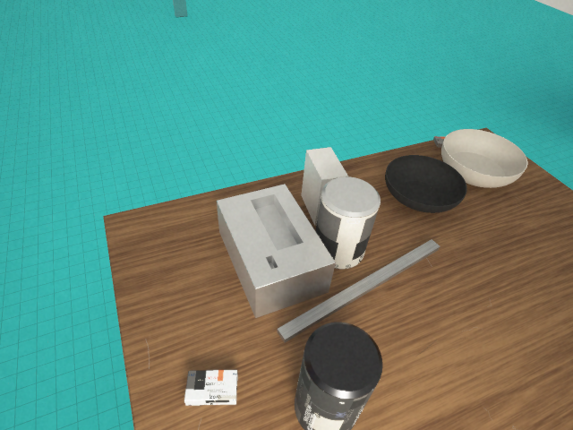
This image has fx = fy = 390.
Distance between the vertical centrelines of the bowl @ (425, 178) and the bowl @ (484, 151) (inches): 5.5
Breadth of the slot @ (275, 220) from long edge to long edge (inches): 1.4
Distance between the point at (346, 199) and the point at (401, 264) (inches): 5.5
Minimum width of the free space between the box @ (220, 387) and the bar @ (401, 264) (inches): 2.5
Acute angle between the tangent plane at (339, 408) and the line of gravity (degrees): 0
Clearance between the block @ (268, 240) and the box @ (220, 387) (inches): 2.8
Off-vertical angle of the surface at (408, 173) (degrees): 57
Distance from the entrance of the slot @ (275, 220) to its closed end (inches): 0.8
